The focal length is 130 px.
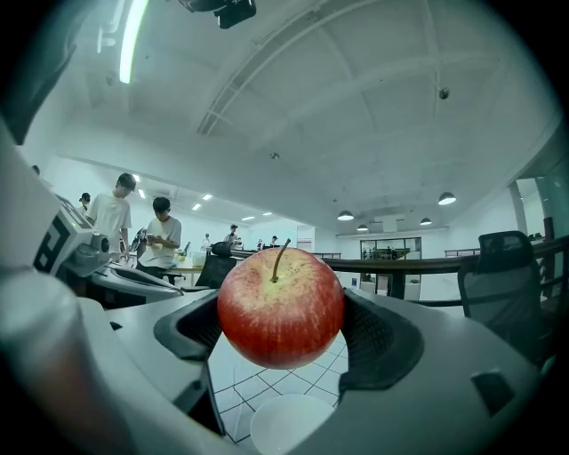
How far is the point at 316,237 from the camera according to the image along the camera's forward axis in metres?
5.518

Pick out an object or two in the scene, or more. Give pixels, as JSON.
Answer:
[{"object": "white plate", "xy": [290, 425]}, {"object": "apple", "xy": [280, 307]}]

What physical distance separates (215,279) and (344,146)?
11.989 ft

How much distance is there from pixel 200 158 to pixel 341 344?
11.224 ft

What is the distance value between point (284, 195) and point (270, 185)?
0.609m

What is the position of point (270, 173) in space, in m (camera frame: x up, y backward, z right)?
(1.456, -3.680, -0.374)

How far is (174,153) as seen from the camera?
2.069 meters

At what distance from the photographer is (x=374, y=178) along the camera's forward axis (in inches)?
144.41

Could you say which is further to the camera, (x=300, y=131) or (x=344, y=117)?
(x=300, y=131)

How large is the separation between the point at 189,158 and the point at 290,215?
3167 mm

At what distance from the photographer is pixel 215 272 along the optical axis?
4.340 ft

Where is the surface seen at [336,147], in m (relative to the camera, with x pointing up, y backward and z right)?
(1.885, -2.906, 1.295)

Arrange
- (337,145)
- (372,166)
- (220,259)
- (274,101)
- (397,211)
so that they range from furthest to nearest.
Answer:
(397,211) > (372,166) > (337,145) > (274,101) > (220,259)

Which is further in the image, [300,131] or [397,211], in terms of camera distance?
[397,211]

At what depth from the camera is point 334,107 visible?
1.942m

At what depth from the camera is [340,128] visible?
2.377m

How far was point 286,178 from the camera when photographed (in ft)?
13.315

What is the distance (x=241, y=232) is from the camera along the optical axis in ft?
19.887
